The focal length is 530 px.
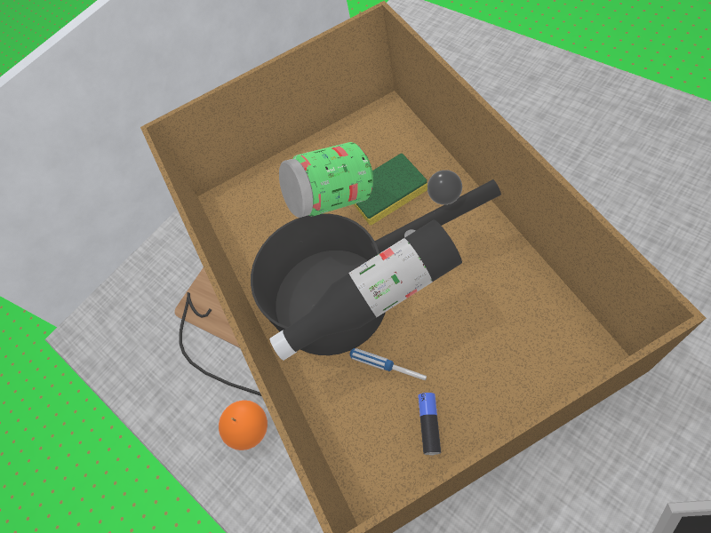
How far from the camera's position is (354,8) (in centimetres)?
228.7

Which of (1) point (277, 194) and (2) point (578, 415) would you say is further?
(1) point (277, 194)

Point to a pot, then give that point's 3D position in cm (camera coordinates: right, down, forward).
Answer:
[326, 258], at (-4.3, -1.1, 78.1)

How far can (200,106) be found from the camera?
0.756 metres

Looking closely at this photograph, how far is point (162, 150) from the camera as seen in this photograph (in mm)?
771

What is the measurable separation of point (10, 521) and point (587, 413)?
162.1cm

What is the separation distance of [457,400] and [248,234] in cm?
40.5

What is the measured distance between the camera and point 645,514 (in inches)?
22.46

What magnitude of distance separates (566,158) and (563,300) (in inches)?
9.38

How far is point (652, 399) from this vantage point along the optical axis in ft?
2.044

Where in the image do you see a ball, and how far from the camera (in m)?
[444,186], 0.632 m

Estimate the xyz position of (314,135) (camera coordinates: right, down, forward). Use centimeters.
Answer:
(-7.1, -22.5, 90.5)

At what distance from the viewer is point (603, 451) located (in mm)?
606

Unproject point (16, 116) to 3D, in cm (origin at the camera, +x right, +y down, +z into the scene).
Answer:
(-49.6, -21.9, 77.2)

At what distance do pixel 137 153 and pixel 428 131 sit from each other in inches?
20.84

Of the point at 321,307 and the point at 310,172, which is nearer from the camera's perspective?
the point at 321,307

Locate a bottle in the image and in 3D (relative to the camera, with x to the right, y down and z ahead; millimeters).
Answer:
[373, 288], at (20, 24, 576)

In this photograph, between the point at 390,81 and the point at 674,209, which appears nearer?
the point at 674,209

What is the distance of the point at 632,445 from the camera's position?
23.78 inches

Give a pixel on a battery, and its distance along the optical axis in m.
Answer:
[429,424], 0.630 m

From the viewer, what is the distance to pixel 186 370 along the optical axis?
2.438 feet
